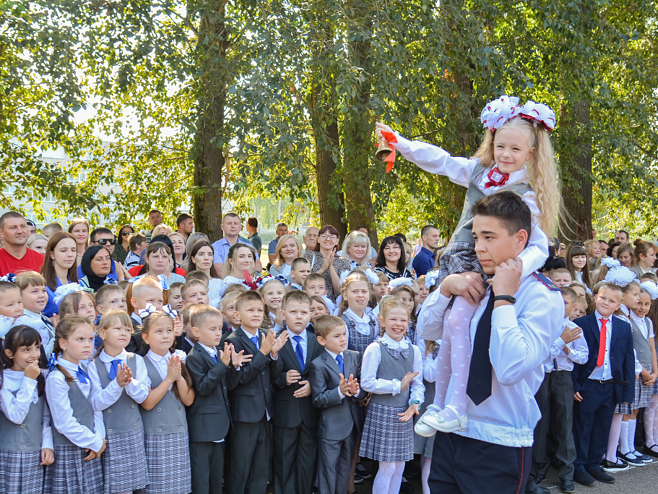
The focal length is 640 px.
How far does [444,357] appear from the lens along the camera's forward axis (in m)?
2.53

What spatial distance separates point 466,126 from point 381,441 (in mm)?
5999

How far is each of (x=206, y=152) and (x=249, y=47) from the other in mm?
3632

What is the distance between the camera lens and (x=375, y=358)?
4778 mm

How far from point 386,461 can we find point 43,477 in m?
2.31

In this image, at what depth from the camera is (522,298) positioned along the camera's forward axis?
2298 millimetres

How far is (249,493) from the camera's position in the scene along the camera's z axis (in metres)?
4.65

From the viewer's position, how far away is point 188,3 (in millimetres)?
7686

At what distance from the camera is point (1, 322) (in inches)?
163

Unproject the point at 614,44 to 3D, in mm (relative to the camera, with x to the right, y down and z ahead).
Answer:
(4200, -2978, 9540)

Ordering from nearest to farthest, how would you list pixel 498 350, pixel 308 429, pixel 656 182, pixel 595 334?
pixel 498 350
pixel 308 429
pixel 595 334
pixel 656 182

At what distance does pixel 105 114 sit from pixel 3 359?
8859mm

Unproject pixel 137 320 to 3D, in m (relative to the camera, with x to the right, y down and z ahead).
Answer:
(-1.43, 0.55, 4.80)

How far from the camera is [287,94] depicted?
23.2 feet

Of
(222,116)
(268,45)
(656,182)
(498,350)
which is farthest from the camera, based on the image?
(656,182)

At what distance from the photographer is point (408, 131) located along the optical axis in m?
8.82

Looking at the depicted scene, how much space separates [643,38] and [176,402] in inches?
475

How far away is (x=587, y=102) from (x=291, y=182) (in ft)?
21.9

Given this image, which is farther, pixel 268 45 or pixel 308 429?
pixel 268 45

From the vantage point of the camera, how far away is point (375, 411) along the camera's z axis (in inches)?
192

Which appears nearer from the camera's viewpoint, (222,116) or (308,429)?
(308,429)

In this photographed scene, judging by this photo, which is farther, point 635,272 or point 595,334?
point 635,272

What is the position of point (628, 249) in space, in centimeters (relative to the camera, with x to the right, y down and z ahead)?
(435, 4, 942)
